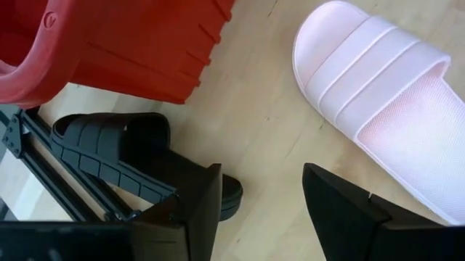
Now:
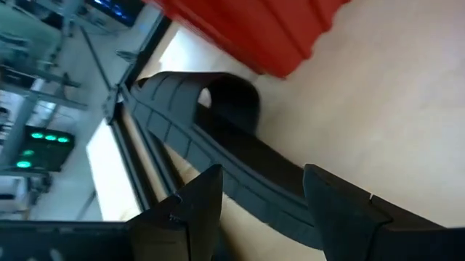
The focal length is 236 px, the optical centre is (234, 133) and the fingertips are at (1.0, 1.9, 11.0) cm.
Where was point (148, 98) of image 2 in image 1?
[74, 145]
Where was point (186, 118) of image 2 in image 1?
[113, 158]
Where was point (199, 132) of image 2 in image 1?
[125, 166]
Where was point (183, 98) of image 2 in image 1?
[107, 142]
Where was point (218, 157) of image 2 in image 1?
[145, 182]
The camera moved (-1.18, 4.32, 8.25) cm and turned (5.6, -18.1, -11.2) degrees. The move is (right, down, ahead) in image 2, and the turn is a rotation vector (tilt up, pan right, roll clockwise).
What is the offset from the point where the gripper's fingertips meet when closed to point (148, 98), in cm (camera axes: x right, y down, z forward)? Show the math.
Match in image 1: (74, 145)
Lens distortion: small
Without the rotation = (74, 145) rotated by (-5.6, 18.1, 11.2) degrees = (164, 145)
Parallax in y = 145 - 98 = 47 px
Pixels from centre = 145 - 133 = 12 px
Depth = (focal length · move down - pixels from centre · move ahead) / parallax = (236 · 4.32 - 12 · 8.25) / 47 = (1019.52 - 99) / 47 = 920.52 / 47 = 19.6 cm
Right of the camera = (x - centre x) · depth / focal length = (148 - 234) · 19.6 / 236 = -7.1 cm
Down from the camera = (y - centre y) · depth / focal length = (98 - 133) · 19.6 / 236 = -2.9 cm
Offset = (right, down, depth) - fingertips = (-7.1, -2.9, 19.6) - (1.0, 1.9, 11.0) = (-8.1, -4.8, 8.6) cm
Is that point where the fingertips would close? no
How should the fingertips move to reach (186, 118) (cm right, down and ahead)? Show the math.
Match in image 1: (113, 158)
Lens distortion: small
Without the rotation = (113, 158) rotated by (-5.6, 18.1, 11.2) degrees = (191, 163)
Parallax in y = 163 - 118 = 45 px
Pixels from centre = 163 - 133 = 30 px
Depth = (focal length · move down - pixels from centre · move ahead) / parallax = (236 · 4.32 - 30 · 8.25) / 45 = (1019.52 - 247.5) / 45 = 772.02 / 45 = 17.2 cm
Right of the camera = (x - centre x) · depth / focal length = (186 - 234) · 17.2 / 236 = -3.5 cm
Down from the camera = (y - centre y) · depth / focal length = (118 - 133) · 17.2 / 236 = -1.1 cm
Offset = (right, down, depth) - fingertips = (-3.5, -1.1, 17.2) - (1.0, 1.9, 11.0) = (-4.5, -3.0, 6.2) cm
Is that point where the fingertips would close? no
